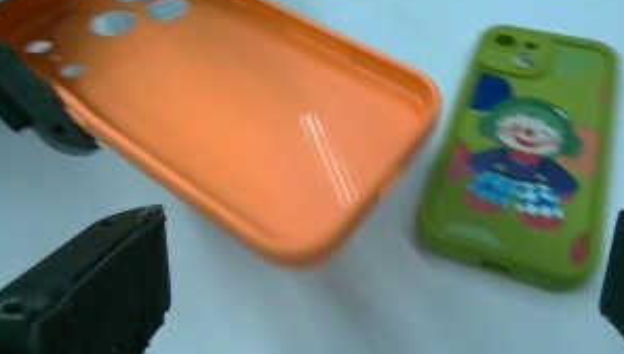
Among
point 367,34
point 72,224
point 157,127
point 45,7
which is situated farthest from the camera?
point 367,34

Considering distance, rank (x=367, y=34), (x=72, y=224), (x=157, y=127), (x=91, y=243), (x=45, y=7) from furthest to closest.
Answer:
(x=367, y=34) > (x=72, y=224) > (x=45, y=7) > (x=157, y=127) > (x=91, y=243)

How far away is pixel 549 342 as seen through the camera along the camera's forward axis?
0.168m

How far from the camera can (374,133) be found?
0.156m

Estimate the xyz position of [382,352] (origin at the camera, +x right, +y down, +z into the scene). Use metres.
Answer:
(0.028, 0.069, 0.176)

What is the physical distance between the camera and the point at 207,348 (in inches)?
7.40

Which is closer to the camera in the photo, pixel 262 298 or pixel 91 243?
pixel 91 243

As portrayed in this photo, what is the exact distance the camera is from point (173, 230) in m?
0.224

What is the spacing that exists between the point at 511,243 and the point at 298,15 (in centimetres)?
12.3

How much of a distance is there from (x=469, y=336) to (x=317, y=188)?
8.7 cm

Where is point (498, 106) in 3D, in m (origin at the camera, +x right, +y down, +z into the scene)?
(0.095, -0.036, 0.228)

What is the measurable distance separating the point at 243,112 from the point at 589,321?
0.503ft

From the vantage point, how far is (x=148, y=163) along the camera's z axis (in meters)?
0.134

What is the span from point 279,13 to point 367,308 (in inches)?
4.75

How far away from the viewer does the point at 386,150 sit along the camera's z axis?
5.97 inches

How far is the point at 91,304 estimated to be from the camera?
2.51 inches

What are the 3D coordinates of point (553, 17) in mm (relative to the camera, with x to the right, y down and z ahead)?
(152, -100, 280)

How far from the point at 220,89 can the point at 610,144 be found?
177mm

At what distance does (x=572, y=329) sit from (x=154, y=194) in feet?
0.655

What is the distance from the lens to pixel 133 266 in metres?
0.074

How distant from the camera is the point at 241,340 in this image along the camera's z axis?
0.616 ft

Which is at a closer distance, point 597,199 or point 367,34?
point 597,199

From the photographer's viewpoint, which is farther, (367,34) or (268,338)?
(367,34)
